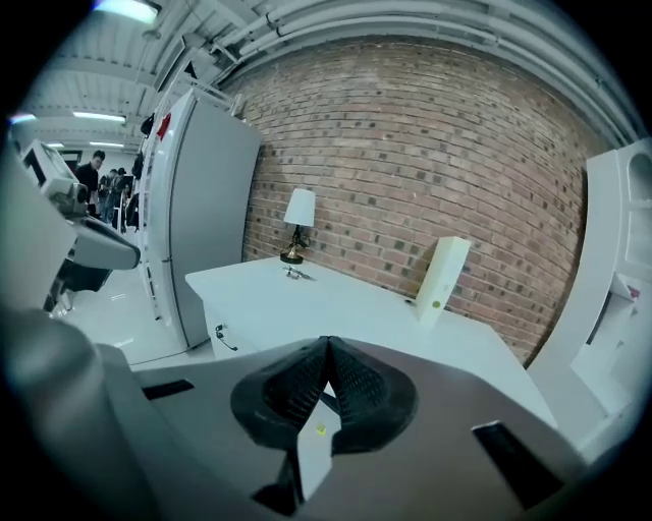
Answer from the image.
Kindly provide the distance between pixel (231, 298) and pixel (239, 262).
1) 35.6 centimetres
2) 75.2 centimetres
2) 75.2 centimetres
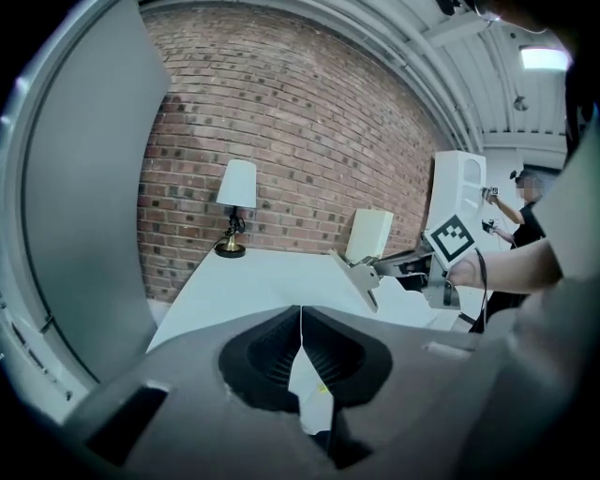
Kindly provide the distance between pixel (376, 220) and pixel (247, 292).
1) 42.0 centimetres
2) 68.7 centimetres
2) 68.7 centimetres
